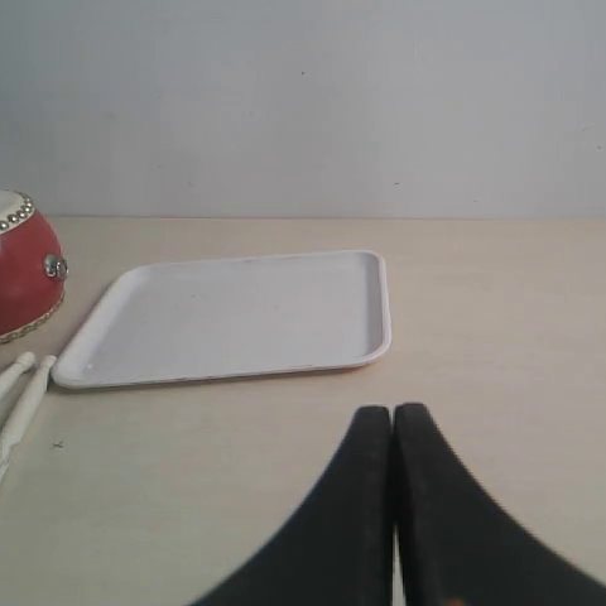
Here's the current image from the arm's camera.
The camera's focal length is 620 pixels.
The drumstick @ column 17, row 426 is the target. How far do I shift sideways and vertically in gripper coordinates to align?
25.5 centimetres left / 17.9 centimetres down
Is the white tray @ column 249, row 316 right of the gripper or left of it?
left
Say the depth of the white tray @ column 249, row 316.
~55.0 centimetres
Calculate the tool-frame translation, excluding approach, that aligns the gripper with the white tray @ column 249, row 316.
11.3 centimetres left / 15.0 centimetres down
